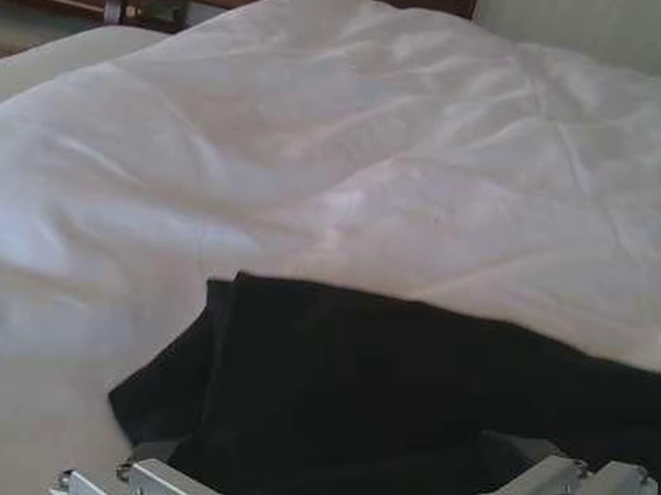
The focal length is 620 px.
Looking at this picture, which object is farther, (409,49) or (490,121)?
(409,49)

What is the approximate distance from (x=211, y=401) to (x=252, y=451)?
2.8cm

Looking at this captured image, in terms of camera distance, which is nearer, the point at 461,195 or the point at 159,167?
the point at 159,167

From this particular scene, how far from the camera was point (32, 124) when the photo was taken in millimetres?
350

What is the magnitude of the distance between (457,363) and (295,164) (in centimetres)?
25.4

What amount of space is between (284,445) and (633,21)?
3.742 meters

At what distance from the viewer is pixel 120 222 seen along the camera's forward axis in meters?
0.320

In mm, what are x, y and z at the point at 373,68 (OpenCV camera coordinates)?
(57, -238, 855)

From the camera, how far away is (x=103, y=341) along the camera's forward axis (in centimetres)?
25.4

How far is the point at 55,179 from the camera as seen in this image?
317 millimetres

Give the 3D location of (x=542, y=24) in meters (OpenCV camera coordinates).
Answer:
(1.119, -1.176, 3.432)

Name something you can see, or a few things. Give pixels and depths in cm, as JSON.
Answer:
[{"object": "black fabric", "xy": [430, 390], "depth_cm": 25.9}]

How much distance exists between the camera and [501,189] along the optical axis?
520 millimetres

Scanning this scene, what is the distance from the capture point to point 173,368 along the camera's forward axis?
0.252 m

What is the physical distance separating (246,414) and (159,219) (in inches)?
5.83

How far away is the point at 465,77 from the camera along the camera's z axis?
93.2 centimetres

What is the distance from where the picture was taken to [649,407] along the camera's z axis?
0.284 m

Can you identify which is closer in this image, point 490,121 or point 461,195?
point 461,195
